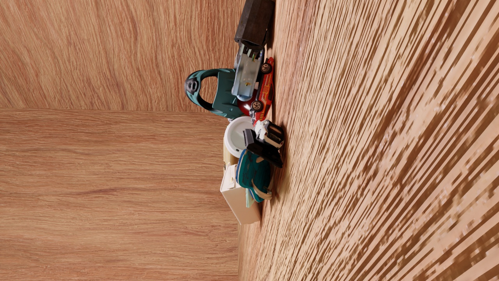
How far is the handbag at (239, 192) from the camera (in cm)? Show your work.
Opposite edges: (226, 164), (258, 221)
Actual span across the view ≈ 22.4 cm
Span in the image = √((258 − 226)² + (221 − 164)²) = 65 px
Focal length ≈ 360 px
Distance from the camera = focal length × actual span / span in the image = 360 × 22.4 / 65 = 124.1 cm
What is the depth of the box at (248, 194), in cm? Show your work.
Opposite edges: (247, 129), (250, 207)
Actual span across the view ≈ 21.6 cm
Span in the image = √((250 − 247)² + (207 − 129)²) = 78 px
Distance from the camera = focal length × actual span / span in the image = 360 × 21.6 / 78 = 99.7 cm
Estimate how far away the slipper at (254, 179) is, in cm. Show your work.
Opposite edges: (253, 153), (255, 201)
Actual span across the view ≈ 11.7 cm
Span in the image = √((255 − 253)² + (201 − 153)²) = 48 px
Distance from the camera = focal length × actual span / span in the image = 360 × 11.7 / 48 = 87.8 cm
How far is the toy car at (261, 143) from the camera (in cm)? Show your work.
Opposite edges: (268, 119), (268, 161)
Actual span across the view ≈ 9.7 cm
Span in the image = 161 − 119 = 42 px
Distance from the camera = focal length × actual span / span in the image = 360 × 9.7 / 42 = 83.1 cm
